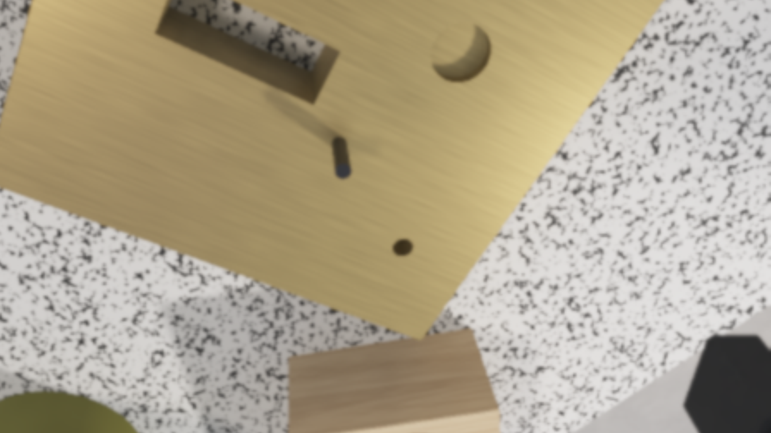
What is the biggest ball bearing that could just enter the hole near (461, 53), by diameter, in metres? 0.018
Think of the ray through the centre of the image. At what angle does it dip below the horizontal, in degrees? 59
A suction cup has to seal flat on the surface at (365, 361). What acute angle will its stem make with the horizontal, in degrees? 0
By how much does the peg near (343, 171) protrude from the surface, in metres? 0.020
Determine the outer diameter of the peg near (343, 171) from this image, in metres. 0.005
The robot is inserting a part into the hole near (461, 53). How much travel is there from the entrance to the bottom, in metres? 0.005
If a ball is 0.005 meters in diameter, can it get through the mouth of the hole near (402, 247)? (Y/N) Y
